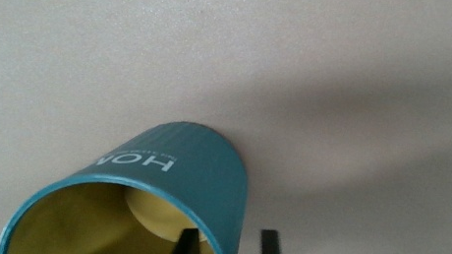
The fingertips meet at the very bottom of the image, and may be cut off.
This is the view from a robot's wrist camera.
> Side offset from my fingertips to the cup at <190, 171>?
1.6 centimeters left
